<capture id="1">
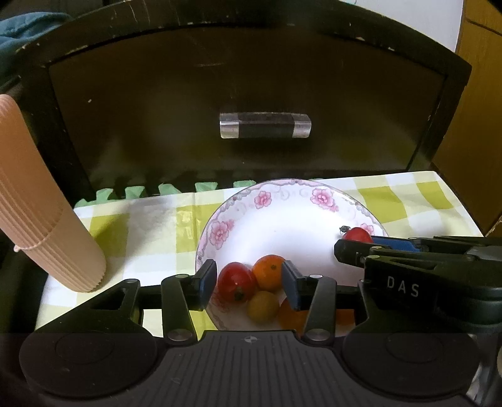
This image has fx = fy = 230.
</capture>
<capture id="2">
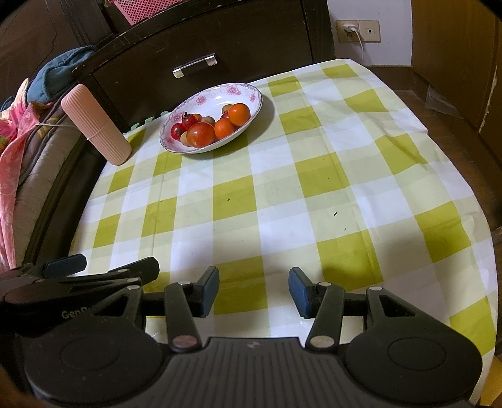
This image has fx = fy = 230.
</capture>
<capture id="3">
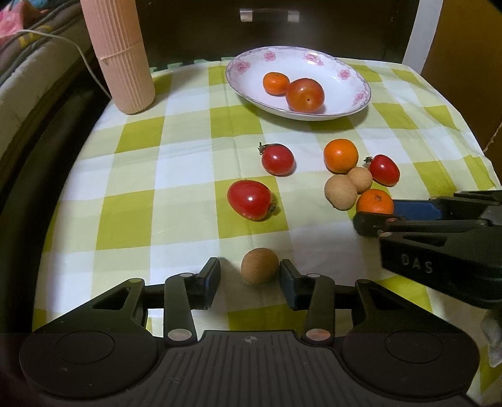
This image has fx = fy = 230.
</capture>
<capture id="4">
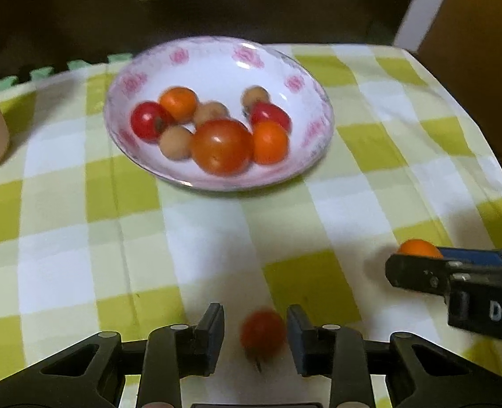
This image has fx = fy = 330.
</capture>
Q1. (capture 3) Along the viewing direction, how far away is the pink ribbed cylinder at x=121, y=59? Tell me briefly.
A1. It's about 19.0 centimetres away.

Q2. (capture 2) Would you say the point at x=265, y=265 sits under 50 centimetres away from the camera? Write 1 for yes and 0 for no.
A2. 1

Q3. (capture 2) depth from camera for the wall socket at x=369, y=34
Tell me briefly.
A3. 57.9 centimetres, roughly.

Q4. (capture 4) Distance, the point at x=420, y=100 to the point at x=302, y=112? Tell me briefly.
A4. Estimated: 17.0 centimetres.

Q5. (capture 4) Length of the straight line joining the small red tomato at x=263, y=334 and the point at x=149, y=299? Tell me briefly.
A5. Looks like 7.5 centimetres.

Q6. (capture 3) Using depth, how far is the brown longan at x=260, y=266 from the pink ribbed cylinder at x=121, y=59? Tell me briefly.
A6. roughly 25.7 centimetres

